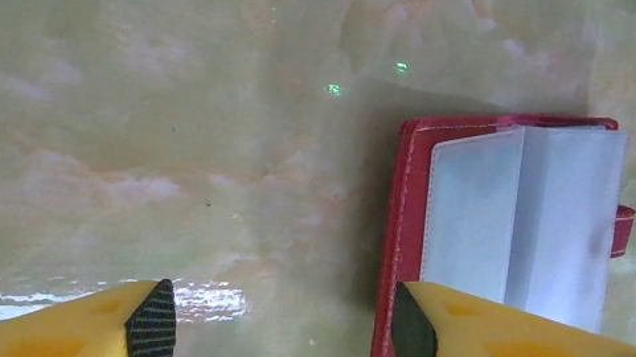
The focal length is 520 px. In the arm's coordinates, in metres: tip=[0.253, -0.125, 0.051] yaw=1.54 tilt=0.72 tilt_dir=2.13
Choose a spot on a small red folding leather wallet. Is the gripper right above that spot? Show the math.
Small red folding leather wallet: pixel (403, 254)
Going straight down, the gripper lands at: (184, 212)
Gap right in the image: about 0.063 m
Gap up in the image: about -0.020 m
Image right, in the arm's axes = (cos(yaw), sin(yaw)) = (cos(1.54), sin(1.54)) = (0.031, 1.000)
Image up, in the arm's axes = (-sin(yaw), cos(yaw)) = (-1.000, 0.031)
Move = gap right * image right + gap up * image up = 0.063 * (0.031, 1.000) + (-0.020) * (-1.000, 0.031) = (0.022, 0.062) m
Goal = tip + move = (0.253, -0.125) + (0.022, 0.062) = (0.275, -0.063) m
Distance to move = sqrt(0.022^2 + 0.062^2) = 0.066 m
Lined up (within 0.02 m)? 0.066 >= 0.02, so no
